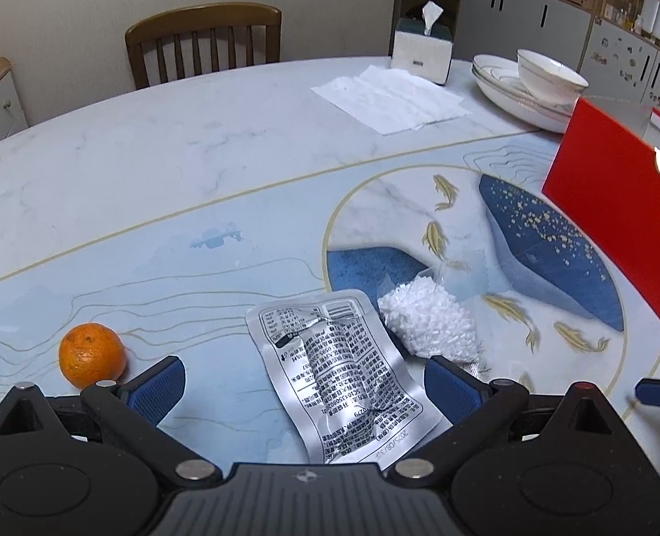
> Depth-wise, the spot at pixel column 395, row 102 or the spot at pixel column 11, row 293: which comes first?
The spot at pixel column 11, row 293
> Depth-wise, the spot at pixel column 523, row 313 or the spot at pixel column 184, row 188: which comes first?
The spot at pixel column 523, row 313
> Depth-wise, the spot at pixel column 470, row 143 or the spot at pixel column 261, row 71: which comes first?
The spot at pixel column 470, row 143
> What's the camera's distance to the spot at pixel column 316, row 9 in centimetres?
102.8 cm
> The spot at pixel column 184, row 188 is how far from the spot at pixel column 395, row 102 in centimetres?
27.9 cm
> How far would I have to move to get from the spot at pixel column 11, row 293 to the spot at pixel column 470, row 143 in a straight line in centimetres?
45.6 cm
